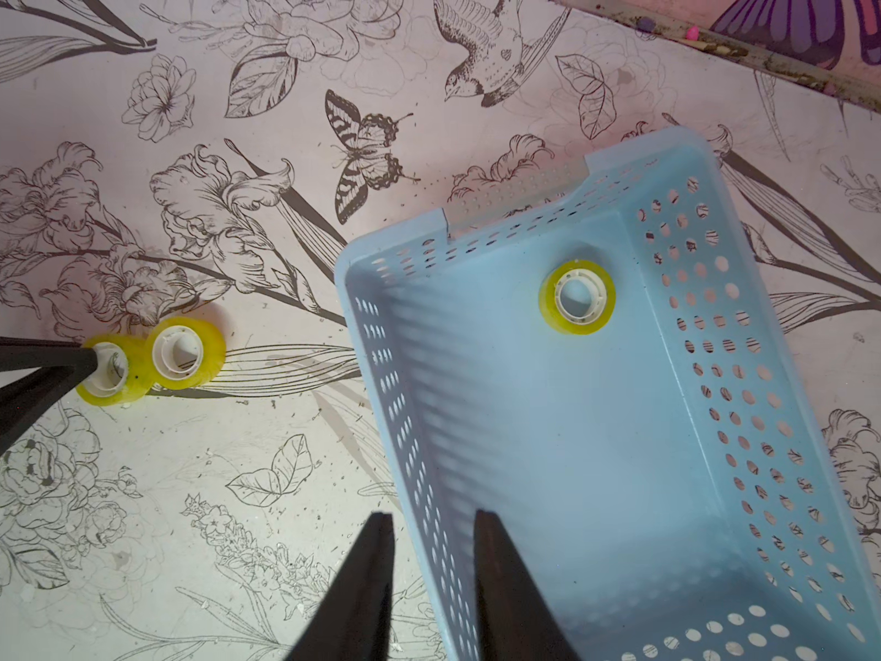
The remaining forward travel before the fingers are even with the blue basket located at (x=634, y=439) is 5.8 in.
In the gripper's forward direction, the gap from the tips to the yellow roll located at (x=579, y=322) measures 6.7 in.
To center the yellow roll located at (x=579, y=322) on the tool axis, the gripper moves 3.9 in right and 1.0 in down.
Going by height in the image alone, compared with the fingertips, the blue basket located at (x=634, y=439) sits higher.
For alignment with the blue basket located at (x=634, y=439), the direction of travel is right.
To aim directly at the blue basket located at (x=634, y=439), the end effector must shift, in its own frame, down.
